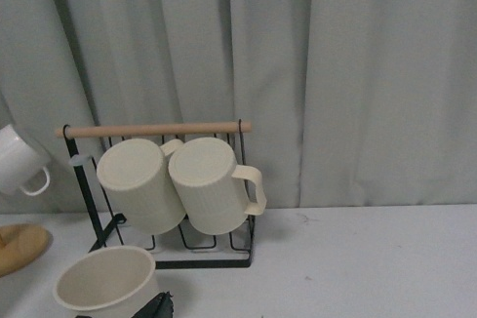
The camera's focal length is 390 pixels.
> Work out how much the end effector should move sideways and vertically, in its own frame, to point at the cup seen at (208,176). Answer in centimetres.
8.9 to the left, 10.9 down
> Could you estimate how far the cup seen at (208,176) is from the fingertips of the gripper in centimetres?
33.2
